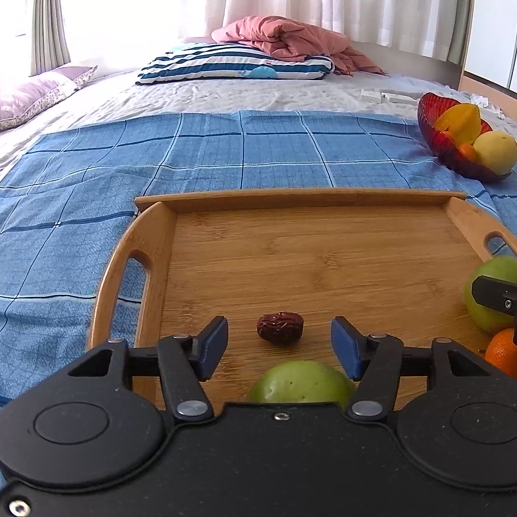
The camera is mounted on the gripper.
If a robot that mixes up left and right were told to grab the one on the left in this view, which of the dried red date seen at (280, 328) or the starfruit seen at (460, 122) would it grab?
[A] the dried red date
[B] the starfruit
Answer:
[B]
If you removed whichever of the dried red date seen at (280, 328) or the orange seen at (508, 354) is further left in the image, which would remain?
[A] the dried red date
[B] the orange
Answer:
[B]
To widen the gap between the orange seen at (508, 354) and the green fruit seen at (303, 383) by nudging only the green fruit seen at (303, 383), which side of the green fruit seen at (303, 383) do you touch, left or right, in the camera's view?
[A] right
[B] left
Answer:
[A]
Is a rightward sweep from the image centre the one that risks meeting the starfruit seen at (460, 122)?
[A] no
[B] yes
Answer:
[B]
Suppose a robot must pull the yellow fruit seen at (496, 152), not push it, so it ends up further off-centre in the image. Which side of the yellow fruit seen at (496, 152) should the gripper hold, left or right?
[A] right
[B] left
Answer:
[A]
